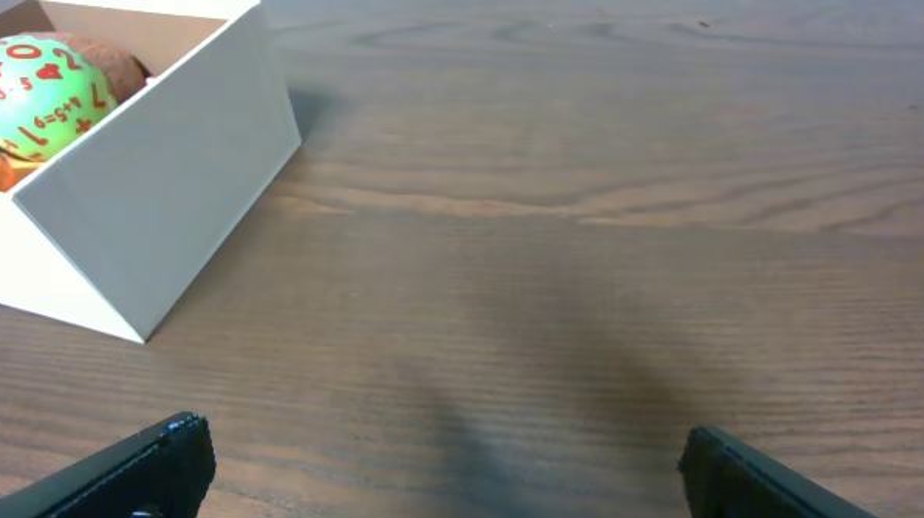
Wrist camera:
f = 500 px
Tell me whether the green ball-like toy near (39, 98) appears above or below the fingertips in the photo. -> The green ball-like toy near (39, 98) appears above the fingertips in the photo.
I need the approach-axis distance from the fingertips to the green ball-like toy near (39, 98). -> 7.5 inches in the pointing direction.
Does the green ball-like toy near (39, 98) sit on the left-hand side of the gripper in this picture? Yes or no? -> yes
